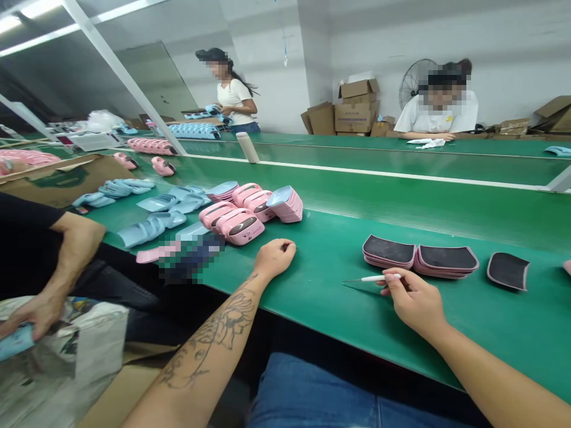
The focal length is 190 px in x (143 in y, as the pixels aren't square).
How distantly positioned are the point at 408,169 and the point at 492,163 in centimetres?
47.9

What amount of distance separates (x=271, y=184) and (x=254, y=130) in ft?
4.300

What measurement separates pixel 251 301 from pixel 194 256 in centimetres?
25.7

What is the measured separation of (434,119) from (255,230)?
1.334 metres

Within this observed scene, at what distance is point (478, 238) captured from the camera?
16.25 inches

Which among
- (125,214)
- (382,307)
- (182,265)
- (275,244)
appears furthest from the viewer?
(125,214)

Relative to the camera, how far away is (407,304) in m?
0.260

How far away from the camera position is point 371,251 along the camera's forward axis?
0.402 metres

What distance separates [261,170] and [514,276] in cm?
115.0

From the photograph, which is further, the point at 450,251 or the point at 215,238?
the point at 215,238

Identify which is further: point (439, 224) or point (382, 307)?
point (439, 224)

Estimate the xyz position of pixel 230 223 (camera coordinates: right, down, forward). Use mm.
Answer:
(-144, 36, 545)

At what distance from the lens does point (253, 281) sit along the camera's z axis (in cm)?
40.9

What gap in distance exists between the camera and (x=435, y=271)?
1.091 feet

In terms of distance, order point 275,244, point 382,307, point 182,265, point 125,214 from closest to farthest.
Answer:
point 382,307
point 275,244
point 182,265
point 125,214

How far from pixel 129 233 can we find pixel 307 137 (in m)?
1.682

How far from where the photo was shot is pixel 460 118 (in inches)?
36.31

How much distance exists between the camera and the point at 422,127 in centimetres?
102.3

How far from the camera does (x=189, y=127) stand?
6.129ft

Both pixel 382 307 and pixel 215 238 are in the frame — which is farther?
pixel 215 238

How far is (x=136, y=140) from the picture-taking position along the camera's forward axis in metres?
1.617

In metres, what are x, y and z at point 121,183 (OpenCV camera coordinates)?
(-0.723, -0.181, 1.012)

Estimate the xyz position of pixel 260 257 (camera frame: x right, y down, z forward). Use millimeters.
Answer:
(-54, 135, 455)
